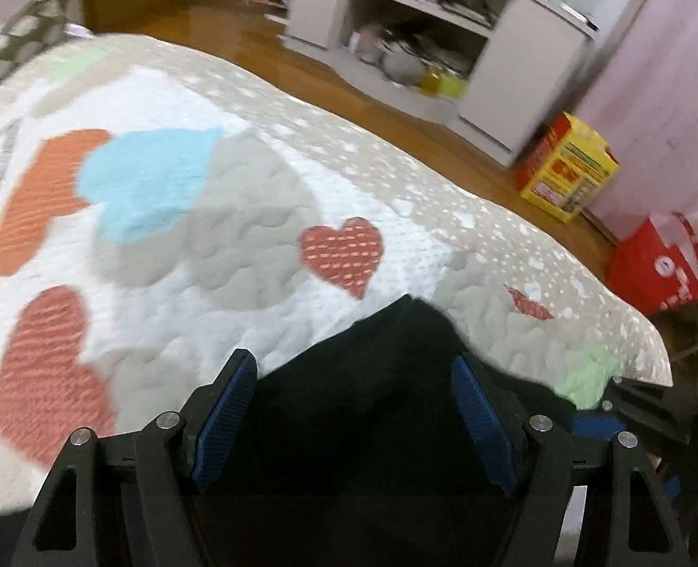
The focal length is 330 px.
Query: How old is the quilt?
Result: I can't tell the quilt's age from a photo.
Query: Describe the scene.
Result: A black cloth lies on a light quilt decorated with hearts and other colorful shapes, with black and blue gripper fingers close to it. Beyond the quilt is a wooden floor with a pale cabinet, a yellow and red box and a red bag. A pink curtain-like fabric hangs at the right.
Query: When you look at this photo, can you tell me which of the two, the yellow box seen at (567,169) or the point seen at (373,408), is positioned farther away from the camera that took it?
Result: yellow box
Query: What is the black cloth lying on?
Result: The black cloth is lying on a patterned quilt.
